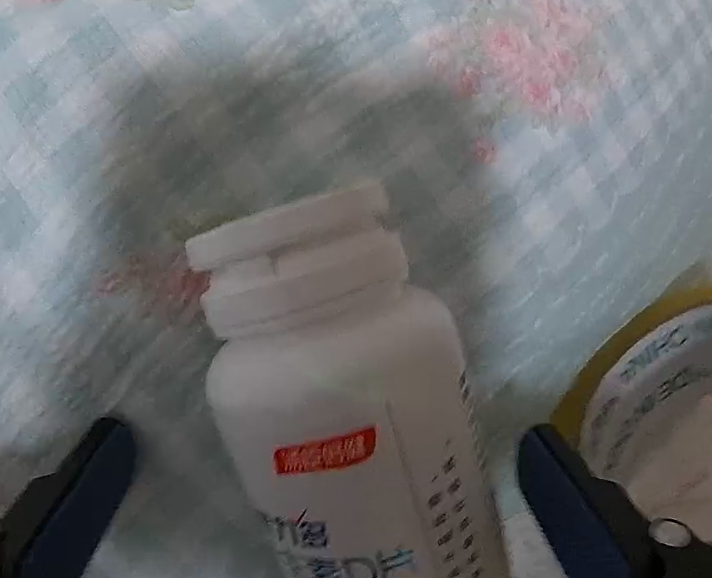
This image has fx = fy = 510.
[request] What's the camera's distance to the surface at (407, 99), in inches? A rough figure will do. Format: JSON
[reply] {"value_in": 4}
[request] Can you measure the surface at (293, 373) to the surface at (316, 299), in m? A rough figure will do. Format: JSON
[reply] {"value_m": 0.01}
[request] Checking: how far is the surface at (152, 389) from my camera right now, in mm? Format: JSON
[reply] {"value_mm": 97}
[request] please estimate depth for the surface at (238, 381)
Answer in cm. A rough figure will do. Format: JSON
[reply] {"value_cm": 8}
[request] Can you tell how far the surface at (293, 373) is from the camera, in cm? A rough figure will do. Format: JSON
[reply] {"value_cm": 7}
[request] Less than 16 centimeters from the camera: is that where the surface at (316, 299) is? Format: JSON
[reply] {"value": true}
